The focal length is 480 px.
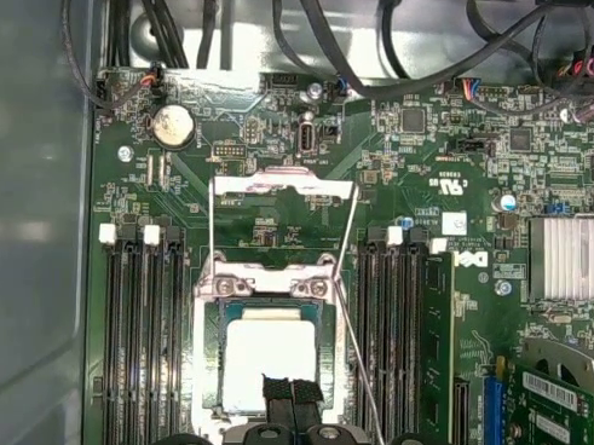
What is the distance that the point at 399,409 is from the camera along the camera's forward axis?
249 millimetres

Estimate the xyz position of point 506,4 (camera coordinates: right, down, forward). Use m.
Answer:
(0.120, -0.126, 0.281)

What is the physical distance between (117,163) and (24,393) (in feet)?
0.38

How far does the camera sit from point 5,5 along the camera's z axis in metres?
0.15

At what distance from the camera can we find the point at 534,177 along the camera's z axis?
0.26 meters

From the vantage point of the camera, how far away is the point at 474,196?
25.9cm

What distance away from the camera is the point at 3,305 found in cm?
15.1

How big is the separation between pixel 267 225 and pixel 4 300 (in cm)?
12.6

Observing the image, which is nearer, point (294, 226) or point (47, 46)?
point (47, 46)

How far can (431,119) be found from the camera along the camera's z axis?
258mm

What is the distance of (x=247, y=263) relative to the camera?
0.795 ft

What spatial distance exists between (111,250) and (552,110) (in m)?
0.24

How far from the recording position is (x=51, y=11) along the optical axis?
0.18 metres

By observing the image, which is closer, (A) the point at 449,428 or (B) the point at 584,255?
(A) the point at 449,428

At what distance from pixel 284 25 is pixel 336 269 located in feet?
0.45

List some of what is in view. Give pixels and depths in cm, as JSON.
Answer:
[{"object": "socket", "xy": [207, 344], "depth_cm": 23.6}]

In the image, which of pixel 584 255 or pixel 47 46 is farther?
pixel 584 255

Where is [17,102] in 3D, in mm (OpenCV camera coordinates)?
(-96, -42, 157)
